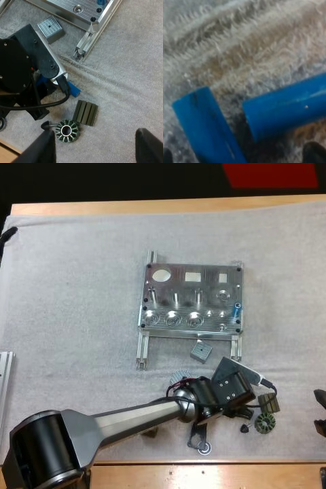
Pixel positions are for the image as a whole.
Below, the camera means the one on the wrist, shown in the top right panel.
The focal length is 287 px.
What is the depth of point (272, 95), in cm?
12.1
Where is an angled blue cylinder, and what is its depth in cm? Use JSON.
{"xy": [211, 138], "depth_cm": 11.8}
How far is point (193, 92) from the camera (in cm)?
12.0
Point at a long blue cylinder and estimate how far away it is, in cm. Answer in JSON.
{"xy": [306, 103], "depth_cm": 11.8}
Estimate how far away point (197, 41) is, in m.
0.133
